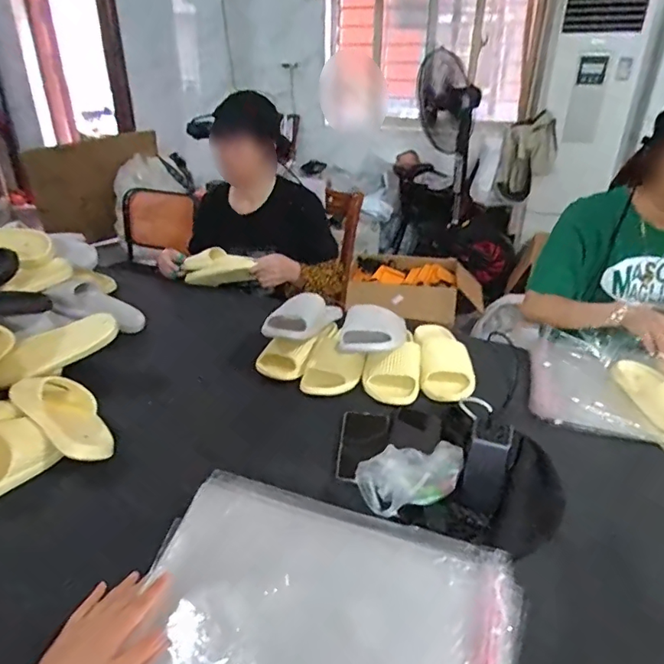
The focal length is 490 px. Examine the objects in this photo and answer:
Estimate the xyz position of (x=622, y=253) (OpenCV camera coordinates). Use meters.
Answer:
(0.685, -0.185, 1.168)

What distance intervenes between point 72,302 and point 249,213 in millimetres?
642

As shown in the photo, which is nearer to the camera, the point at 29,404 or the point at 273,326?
the point at 29,404

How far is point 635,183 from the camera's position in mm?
1107

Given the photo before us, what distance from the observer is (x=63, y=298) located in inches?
43.50

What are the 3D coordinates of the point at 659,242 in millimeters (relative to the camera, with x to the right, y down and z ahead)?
(759, -208, 1145)

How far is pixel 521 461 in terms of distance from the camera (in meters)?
0.741

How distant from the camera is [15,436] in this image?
751 mm

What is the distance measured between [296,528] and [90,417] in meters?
0.449

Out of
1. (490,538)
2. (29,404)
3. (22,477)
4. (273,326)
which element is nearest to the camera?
(490,538)

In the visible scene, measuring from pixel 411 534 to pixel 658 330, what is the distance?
27.89 inches

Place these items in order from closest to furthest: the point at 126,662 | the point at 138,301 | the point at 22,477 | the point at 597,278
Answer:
the point at 126,662 → the point at 22,477 → the point at 597,278 → the point at 138,301

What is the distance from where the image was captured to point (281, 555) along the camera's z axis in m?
0.567

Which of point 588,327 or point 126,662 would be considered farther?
point 588,327

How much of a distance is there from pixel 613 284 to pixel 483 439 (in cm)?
76.3

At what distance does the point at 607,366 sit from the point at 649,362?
8.2cm

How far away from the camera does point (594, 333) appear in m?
1.021

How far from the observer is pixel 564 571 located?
66.1 centimetres

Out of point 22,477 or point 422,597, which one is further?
point 22,477

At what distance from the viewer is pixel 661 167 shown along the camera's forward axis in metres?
1.028

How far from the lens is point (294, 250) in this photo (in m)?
1.842

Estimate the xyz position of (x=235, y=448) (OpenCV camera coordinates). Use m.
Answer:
(-0.170, 0.205, 0.870)

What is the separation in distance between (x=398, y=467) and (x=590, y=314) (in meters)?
0.633
